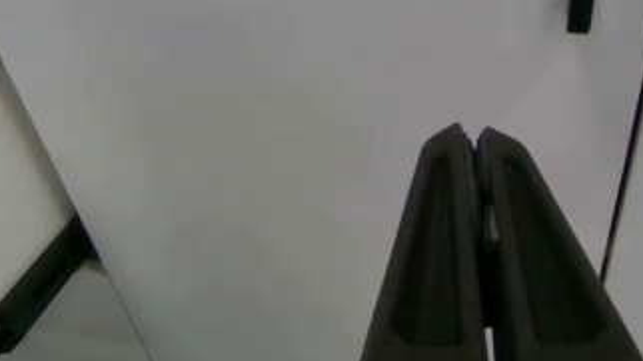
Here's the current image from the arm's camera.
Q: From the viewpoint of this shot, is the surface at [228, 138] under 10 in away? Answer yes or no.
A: No
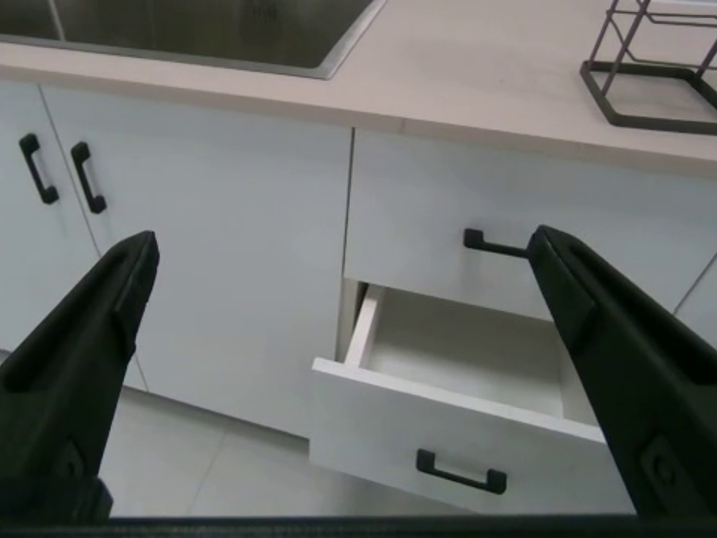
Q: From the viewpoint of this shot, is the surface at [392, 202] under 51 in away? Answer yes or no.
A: Yes
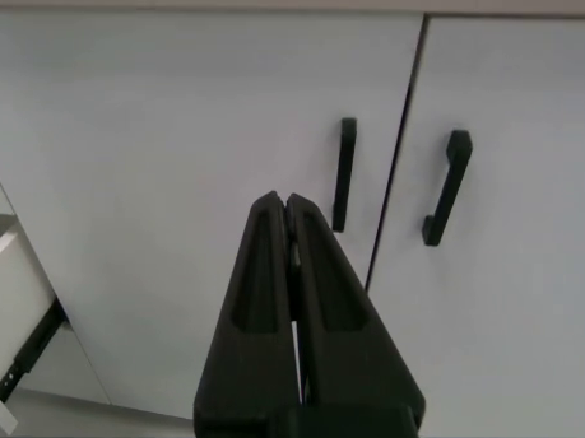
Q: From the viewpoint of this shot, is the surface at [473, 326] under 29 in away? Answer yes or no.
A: Yes
